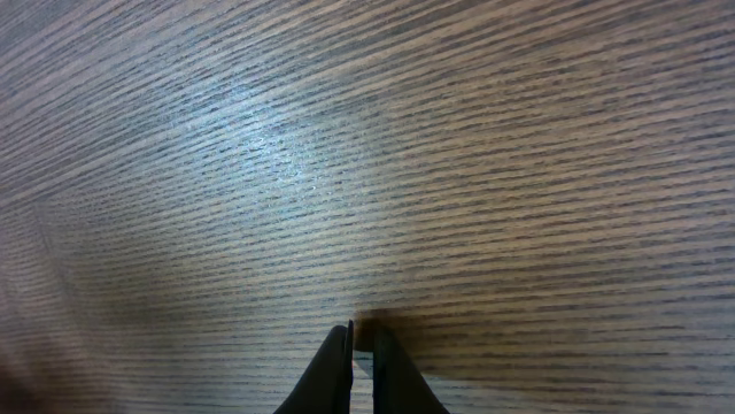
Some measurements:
(1) More than 140 mm between the camera and the point at (211, 263)?
(A) No
(B) Yes
Solution: (A) No
(2) More than 230 mm between the camera and the point at (67, 86)?
(A) No
(B) Yes
Solution: (A) No
(3) More than 200 mm between the camera and the point at (97, 181)?
(A) No
(B) Yes
Solution: (A) No
(4) More than 200 mm between the camera and the point at (85, 18)?
(A) No
(B) Yes
Solution: (A) No
(5) More than 300 mm between the camera and the point at (18, 140)?
(A) No
(B) Yes
Solution: (A) No
(6) More than 40 mm between the camera and the point at (447, 136)?
(A) No
(B) Yes
Solution: (B) Yes
(7) What's the distance between the point at (211, 263) and the point at (18, 140)?
(A) 730 mm
(B) 89 mm
(C) 179 mm
(D) 362 mm
Solution: (B) 89 mm
